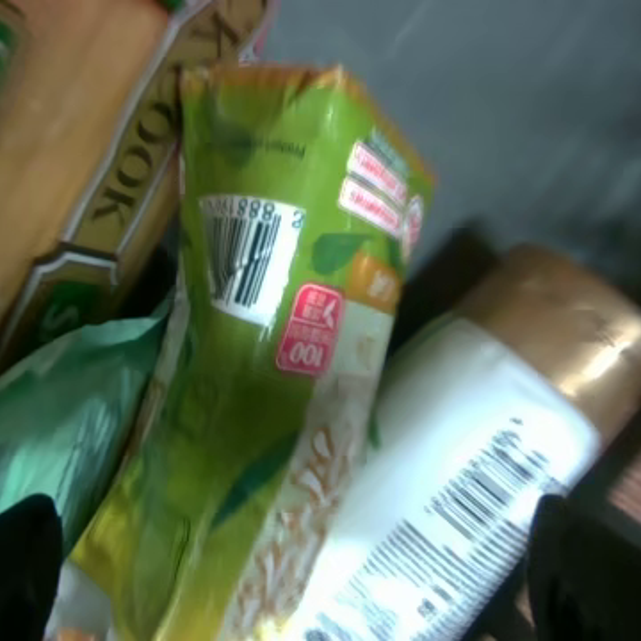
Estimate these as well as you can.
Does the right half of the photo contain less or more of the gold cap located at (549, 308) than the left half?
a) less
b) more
b)
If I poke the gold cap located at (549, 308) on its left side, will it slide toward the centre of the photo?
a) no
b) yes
a)
